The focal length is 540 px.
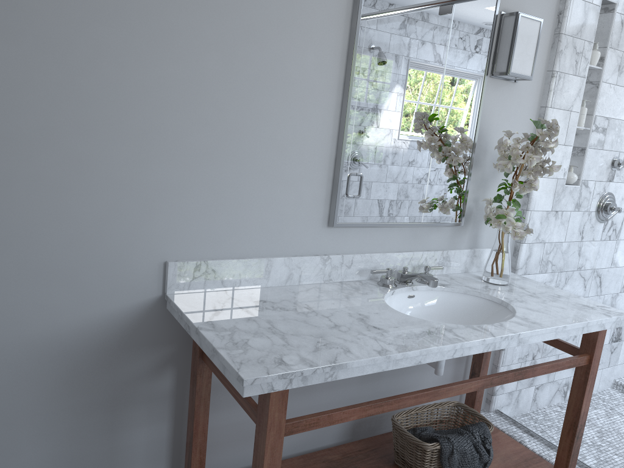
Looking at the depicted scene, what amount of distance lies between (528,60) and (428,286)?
3.50ft

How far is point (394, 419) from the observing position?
215 cm

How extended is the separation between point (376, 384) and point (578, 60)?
4.71 m

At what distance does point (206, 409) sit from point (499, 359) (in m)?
1.59

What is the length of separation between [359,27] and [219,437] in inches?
62.2

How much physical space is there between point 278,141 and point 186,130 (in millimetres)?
329

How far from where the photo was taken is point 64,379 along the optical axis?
5.50ft

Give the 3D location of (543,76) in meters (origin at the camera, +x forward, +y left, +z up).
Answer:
(2.49, -1.07, 0.73)

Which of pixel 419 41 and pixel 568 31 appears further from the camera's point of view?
pixel 568 31

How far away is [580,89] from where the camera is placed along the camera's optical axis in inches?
214

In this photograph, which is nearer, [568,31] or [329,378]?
[329,378]

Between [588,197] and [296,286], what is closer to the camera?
[296,286]

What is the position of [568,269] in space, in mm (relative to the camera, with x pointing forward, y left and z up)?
(4898, -2322, -323)

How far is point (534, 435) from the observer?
2.61 metres

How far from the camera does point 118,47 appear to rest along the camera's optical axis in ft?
5.06

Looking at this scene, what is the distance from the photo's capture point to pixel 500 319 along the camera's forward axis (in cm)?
206

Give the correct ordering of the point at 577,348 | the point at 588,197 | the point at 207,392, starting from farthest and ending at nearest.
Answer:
the point at 588,197
the point at 577,348
the point at 207,392

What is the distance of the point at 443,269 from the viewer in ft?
7.90

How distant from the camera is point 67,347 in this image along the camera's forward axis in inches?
65.2

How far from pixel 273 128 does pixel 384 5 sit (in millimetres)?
607

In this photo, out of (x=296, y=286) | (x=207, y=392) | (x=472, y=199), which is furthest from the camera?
(x=472, y=199)

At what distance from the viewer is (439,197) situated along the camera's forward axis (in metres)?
2.28

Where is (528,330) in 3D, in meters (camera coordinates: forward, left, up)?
(1.79, -0.72, -0.32)
